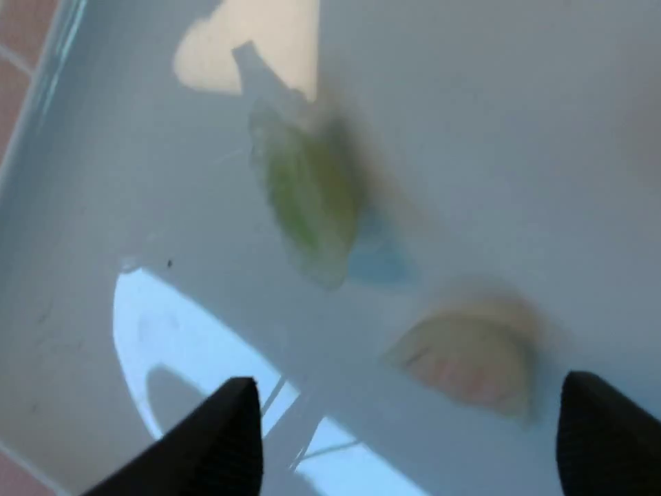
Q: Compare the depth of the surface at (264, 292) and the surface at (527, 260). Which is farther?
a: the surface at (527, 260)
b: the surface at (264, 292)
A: b: the surface at (264, 292)
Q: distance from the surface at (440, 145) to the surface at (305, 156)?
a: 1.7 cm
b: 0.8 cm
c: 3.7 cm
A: c: 3.7 cm
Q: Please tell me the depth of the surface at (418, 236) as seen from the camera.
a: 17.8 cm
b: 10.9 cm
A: a: 17.8 cm
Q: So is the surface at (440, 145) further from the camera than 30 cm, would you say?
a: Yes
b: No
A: b: No
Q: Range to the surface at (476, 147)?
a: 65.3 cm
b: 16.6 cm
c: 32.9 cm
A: b: 16.6 cm
